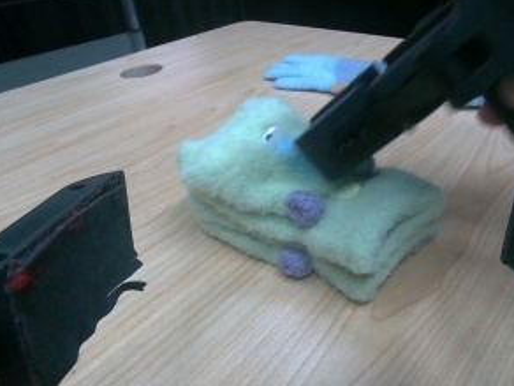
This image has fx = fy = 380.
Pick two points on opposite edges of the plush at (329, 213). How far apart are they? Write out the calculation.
Real size ≈ 10.9 cm
Edge pixels: (196, 139), (405, 256)
Apparent size = √((405 − 196)² + (256 − 139)²) = 240 px
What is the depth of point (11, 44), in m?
1.47
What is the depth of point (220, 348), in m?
0.14
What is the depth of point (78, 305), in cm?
6.6
